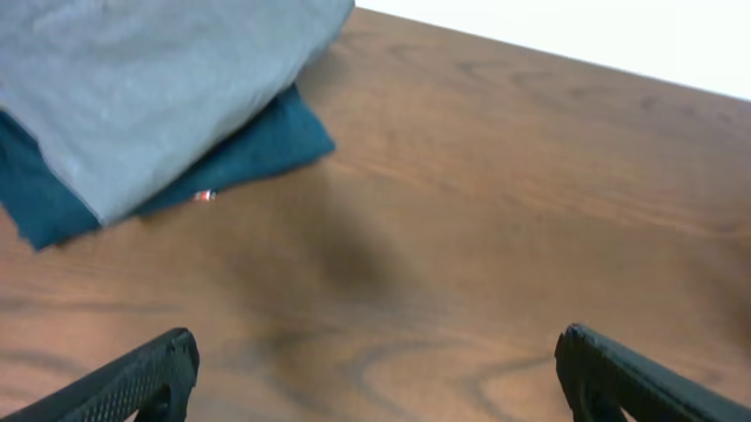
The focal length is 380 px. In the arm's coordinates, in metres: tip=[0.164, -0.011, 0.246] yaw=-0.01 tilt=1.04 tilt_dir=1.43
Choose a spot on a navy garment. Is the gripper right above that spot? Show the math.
Navy garment: at (247, 147)
Spot straight below the gripper: (307, 419)
Offset right in the picture ~ -0.086 m
Offset up in the picture ~ 0.228 m
Picture right, in the arm's axes = (cos(yaw), sin(yaw)) = (cos(-0.01), sin(-0.01)) = (1.000, -0.010)
Picture up, in the arm's axes = (-sin(yaw), cos(yaw)) = (0.010, 1.000)
Move = offset right * picture right + offset up * picture up = -0.086 * (1.000, -0.010) + 0.228 * (0.010, 1.000) = (-0.084, 0.229) m
Target = tip + move = (0.164, -0.011) + (-0.084, 0.229) = (0.080, 0.218) m
Distance to move = sqrt((-0.084)**2 + 0.229**2) = 0.244 m
Lined up (within 0.02 m)? 0.244 >= 0.02, so no
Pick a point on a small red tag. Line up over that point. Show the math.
Small red tag: at (204, 196)
Spot straight below the gripper: (307, 419)
Offset right in the picture ~ -0.124 m
Offset up in the picture ~ 0.195 m
Picture right, in the arm's axes = (cos(yaw), sin(yaw)) = (cos(-0.01), sin(-0.01)) = (1.000, -0.010)
Picture up, in the arm's axes = (-sin(yaw), cos(yaw)) = (0.010, 1.000)
Move = offset right * picture right + offset up * picture up = -0.124 * (1.000, -0.010) + 0.195 * (0.010, 1.000) = (-0.122, 0.196) m
Target = tip + move = (0.164, -0.011) + (-0.122, 0.196) = (0.042, 0.185) m
Distance to move = sqrt((-0.122)**2 + 0.196**2) = 0.231 m
Lined up before moving (within 0.02 m)? 0.231 >= 0.02, so no
